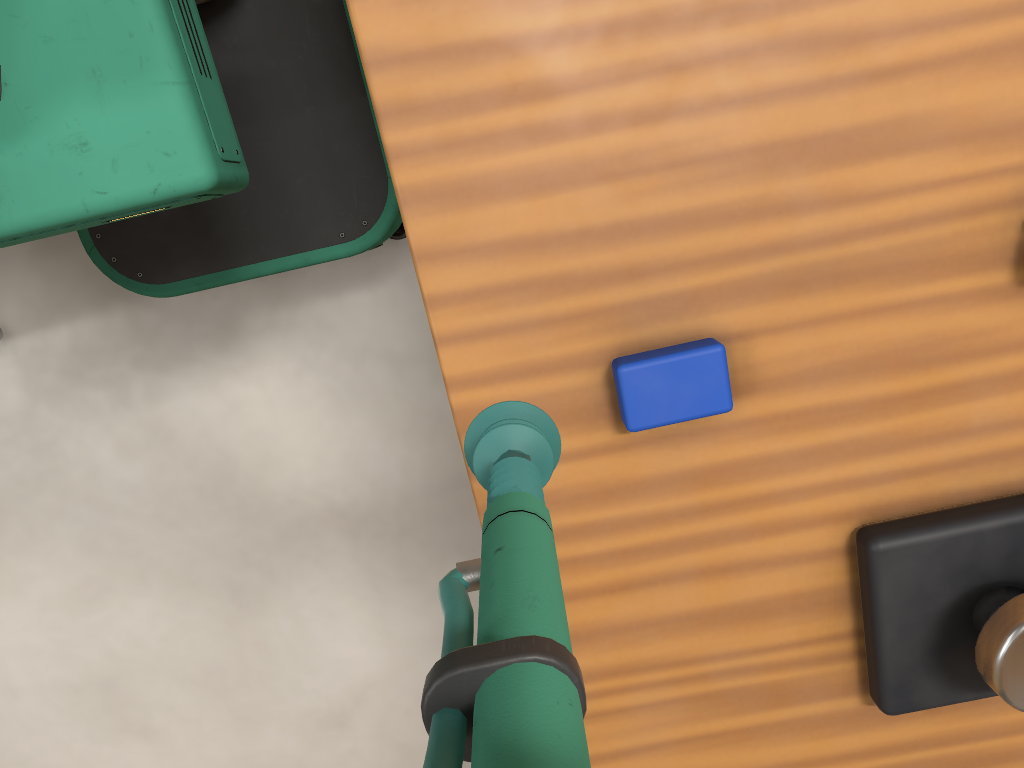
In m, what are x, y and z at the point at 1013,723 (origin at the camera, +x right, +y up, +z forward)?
(0.338, -0.229, 0.459)

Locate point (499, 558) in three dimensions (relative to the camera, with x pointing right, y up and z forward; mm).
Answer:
(-3, -37, 146)

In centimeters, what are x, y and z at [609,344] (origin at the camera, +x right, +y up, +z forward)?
(5.5, 2.2, 38.2)

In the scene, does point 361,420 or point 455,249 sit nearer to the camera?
point 455,249

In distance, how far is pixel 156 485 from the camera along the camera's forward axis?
1398 millimetres

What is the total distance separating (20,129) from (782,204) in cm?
48.0

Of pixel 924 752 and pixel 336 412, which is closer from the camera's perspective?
pixel 924 752

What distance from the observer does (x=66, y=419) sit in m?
1.356

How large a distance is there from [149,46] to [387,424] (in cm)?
98.3

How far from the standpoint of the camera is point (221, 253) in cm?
101.9

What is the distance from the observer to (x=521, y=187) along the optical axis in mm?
359

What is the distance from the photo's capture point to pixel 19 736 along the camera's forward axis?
5.114ft

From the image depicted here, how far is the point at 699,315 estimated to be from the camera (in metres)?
0.379

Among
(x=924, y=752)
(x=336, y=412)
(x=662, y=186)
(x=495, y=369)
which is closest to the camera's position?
(x=662, y=186)

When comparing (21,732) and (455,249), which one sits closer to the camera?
(455,249)

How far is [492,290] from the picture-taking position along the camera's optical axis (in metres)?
0.373

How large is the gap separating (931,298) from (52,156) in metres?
0.553

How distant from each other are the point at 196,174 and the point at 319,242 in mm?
570

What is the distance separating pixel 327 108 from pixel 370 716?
4.269 feet

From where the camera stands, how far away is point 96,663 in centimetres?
151.0

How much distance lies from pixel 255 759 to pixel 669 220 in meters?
1.702

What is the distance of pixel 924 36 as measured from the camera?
342 mm

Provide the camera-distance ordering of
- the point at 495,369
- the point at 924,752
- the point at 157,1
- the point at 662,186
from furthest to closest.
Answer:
the point at 924,752 > the point at 157,1 > the point at 495,369 > the point at 662,186
